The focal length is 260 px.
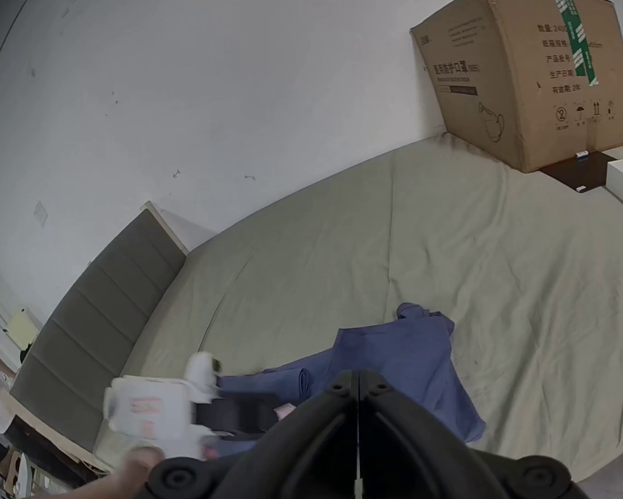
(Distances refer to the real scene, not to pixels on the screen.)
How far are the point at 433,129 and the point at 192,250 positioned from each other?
1.404 meters

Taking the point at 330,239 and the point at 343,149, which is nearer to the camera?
the point at 330,239

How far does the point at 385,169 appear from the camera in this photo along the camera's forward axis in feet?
2.979

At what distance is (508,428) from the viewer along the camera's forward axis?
0.179 metres

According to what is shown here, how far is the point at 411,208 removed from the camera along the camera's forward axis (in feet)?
2.013

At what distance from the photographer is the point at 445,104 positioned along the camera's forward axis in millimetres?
862

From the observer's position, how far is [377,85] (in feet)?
3.067

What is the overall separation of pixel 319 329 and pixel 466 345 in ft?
0.836

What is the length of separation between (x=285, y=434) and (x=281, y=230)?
861mm

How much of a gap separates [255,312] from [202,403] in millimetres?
395

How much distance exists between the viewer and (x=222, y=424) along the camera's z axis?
7.32 inches

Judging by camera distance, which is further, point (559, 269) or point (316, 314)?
point (316, 314)

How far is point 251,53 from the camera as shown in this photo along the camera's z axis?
886 mm

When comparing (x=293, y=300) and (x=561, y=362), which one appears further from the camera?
(x=293, y=300)

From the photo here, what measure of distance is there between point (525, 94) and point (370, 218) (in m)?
0.525

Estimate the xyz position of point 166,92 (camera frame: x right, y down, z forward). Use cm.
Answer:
(-71.0, -73.3, 97.6)

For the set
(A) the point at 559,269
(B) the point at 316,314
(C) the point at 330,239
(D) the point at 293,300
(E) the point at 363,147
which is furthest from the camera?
(E) the point at 363,147

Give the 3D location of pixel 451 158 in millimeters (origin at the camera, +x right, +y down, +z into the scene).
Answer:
(454, -313, 739)

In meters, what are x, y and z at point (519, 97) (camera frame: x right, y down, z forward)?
(0.467, -0.377, 0.403)

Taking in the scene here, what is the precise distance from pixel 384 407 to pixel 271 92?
3.881 ft

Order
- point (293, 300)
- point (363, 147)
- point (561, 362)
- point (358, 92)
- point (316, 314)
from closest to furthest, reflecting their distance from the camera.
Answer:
1. point (561, 362)
2. point (316, 314)
3. point (293, 300)
4. point (358, 92)
5. point (363, 147)

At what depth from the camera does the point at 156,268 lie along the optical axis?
1170mm

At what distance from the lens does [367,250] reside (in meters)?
0.565
